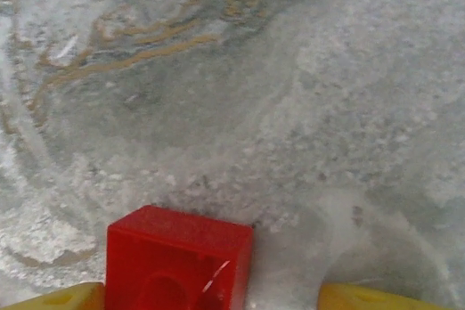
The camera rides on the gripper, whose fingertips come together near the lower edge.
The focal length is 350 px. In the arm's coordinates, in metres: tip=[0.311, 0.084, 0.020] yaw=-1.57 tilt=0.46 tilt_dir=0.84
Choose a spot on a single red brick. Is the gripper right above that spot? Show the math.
Single red brick: pixel (176, 294)
Spot straight below the gripper: (216, 297)
Error right in the image ≈ -0.005 m
Error up in the image ≈ 0.007 m
Image right, in the arm's axes = (cos(yaw), sin(yaw)) = (cos(-1.57), sin(-1.57)) = (0.001, -1.000)
Image up, in the arm's axes = (-sin(yaw), cos(yaw)) = (1.000, 0.001)
Move = error right × image right + error up × image up = -0.005 × (0.001, -1.000) + 0.007 × (1.000, 0.001) = (0.007, 0.005) m
Target = tip + move = (0.311, 0.084) + (0.007, 0.005) = (0.318, 0.089) m
Distance to move = √(0.007² + 0.005²) = 0.009 m
Lined up (within 0.02 m)? 0.009 < 0.02, so yes
